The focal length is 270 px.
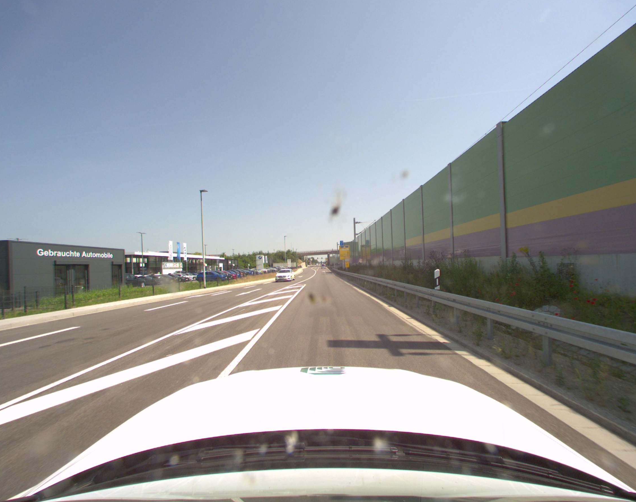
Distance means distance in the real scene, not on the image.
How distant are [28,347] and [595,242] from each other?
13067 millimetres

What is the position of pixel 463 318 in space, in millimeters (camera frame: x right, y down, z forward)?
(3774, 1741, 7015)

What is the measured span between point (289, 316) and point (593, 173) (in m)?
8.29

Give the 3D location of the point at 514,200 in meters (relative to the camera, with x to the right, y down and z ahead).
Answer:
(6.45, -1.62, 9.03)

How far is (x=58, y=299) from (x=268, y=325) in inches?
777

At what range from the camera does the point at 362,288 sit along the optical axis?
17.8 meters

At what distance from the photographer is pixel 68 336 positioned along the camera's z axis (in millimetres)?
6821

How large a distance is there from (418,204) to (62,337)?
17.7 meters

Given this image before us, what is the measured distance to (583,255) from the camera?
6604mm

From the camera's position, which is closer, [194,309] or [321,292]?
[194,309]

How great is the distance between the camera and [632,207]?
18.5 ft

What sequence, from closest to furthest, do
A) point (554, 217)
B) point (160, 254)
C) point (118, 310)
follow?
point (554, 217) < point (118, 310) < point (160, 254)

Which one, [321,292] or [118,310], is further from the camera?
[321,292]

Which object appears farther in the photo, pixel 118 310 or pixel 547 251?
pixel 118 310

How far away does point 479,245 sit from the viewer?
36.0 ft

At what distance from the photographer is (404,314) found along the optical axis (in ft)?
27.2

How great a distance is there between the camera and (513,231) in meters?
9.04

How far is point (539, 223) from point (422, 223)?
9028 millimetres

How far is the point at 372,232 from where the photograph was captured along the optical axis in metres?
33.7

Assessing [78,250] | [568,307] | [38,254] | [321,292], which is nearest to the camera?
[568,307]

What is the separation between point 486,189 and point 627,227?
202 inches

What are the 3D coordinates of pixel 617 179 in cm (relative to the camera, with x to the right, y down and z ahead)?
(640, -150, 590)

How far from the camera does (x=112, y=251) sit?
24913mm
